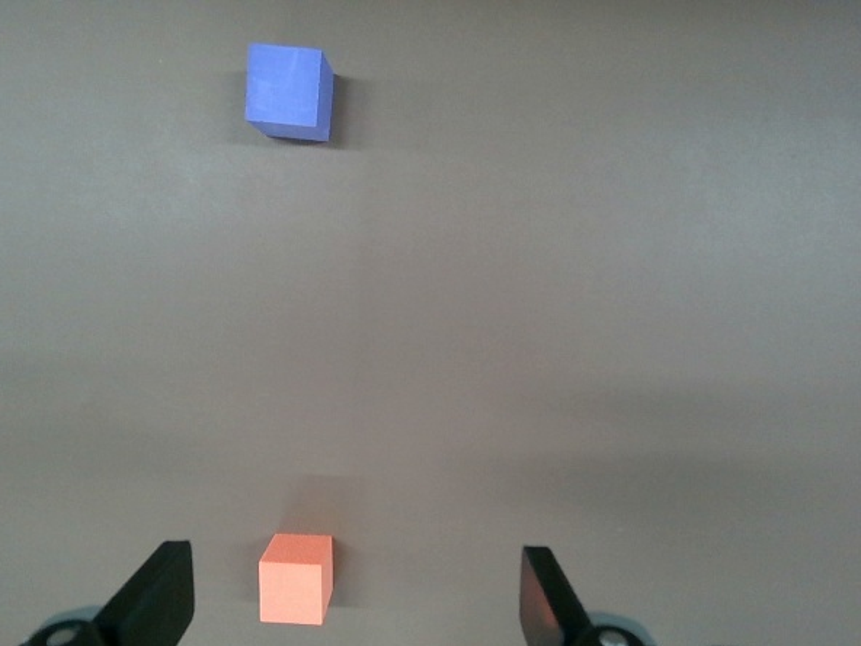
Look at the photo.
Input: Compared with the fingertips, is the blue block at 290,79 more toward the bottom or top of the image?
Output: The blue block at 290,79 is nearer the top of the image than the fingertips.
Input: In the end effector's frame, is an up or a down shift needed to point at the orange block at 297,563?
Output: Move the gripper down.
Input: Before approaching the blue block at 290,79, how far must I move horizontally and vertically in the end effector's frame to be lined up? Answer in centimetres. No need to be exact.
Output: You'd move 7 centimetres left and 24 centimetres up.
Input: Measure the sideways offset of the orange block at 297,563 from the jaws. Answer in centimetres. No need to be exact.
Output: Just about 8 centimetres left.
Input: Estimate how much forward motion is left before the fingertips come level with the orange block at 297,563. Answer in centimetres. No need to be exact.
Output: Roughly 35 centimetres ahead of the tips.
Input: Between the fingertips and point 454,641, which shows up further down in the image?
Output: In the image, point 454,641 appears further down.
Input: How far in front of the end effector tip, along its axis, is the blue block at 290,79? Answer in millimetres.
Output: 316 millimetres.
